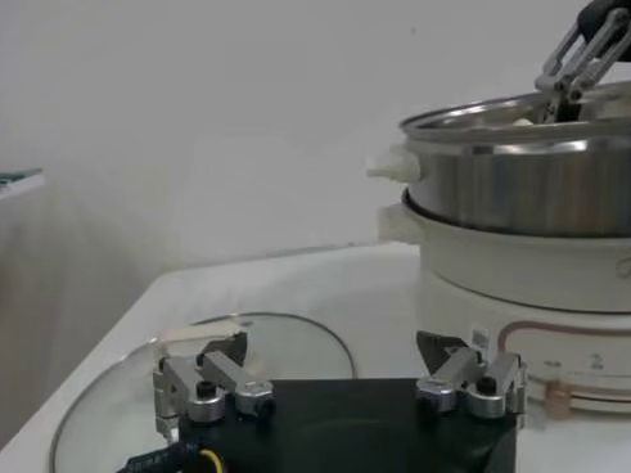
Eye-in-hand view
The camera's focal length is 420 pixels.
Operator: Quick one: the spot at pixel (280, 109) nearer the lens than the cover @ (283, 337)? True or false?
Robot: False.
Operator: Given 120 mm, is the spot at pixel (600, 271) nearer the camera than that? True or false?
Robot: False.
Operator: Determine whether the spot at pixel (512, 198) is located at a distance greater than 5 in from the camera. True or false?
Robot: True.
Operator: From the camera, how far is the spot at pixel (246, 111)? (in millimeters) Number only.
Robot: 671
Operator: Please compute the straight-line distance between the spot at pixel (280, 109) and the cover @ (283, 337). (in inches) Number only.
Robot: 14.4
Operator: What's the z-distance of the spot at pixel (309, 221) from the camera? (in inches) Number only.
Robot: 28.6
